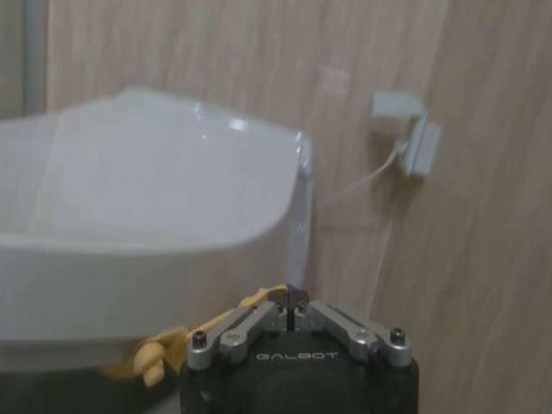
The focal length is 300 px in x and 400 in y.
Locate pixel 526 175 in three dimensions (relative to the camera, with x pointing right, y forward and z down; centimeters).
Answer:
(31.5, 36.3, -2.9)

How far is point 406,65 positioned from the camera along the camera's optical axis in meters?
0.743

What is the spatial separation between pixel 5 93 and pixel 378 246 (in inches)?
41.37

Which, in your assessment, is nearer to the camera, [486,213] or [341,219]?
[486,213]

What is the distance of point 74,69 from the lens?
0.787 metres

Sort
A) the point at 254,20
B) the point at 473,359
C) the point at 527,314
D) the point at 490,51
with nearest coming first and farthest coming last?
the point at 527,314, the point at 473,359, the point at 490,51, the point at 254,20

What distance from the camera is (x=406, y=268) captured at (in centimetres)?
64.4

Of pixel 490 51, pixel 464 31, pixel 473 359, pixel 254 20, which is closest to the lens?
pixel 473 359

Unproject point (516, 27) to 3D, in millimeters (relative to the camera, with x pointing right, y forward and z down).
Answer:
(367, 440, -205)

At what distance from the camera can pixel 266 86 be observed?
783 mm

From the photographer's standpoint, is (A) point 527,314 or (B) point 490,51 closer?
(A) point 527,314

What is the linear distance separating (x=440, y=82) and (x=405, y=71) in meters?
0.101

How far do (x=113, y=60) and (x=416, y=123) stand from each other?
2.535 ft

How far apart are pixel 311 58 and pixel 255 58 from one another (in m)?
0.149

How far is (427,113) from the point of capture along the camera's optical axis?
0.689 metres

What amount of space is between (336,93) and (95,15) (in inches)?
25.80

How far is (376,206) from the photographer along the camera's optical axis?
76.6cm

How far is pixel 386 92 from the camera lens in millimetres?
755

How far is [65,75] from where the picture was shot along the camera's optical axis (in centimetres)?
79.0

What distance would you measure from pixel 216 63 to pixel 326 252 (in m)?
0.480

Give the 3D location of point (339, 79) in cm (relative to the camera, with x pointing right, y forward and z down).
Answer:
(16.8, 76.9, -25.2)

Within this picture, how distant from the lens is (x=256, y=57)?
0.776 metres

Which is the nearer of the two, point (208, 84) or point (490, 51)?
point (490, 51)
